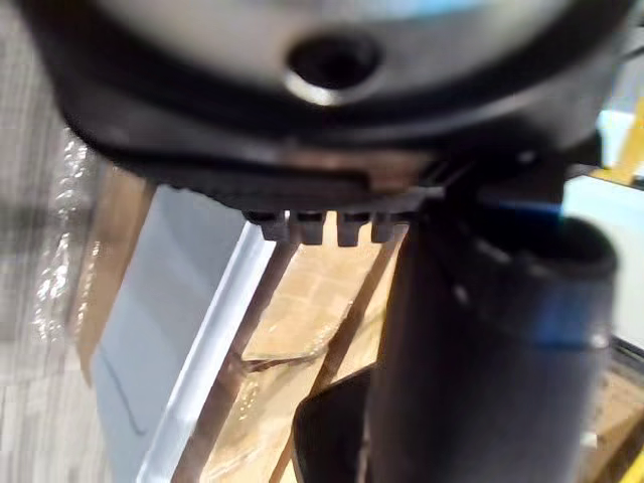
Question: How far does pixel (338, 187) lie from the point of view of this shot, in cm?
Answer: 6.1 cm, roughly.

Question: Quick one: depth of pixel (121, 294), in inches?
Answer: 18.8 in from the camera.

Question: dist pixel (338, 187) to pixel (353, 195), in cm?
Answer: They're about 0.5 cm apart.

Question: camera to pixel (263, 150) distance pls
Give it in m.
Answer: It's about 0.052 m away.

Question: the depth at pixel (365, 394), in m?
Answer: Approximately 0.208 m.

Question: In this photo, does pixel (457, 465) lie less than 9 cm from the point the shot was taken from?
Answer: Yes.

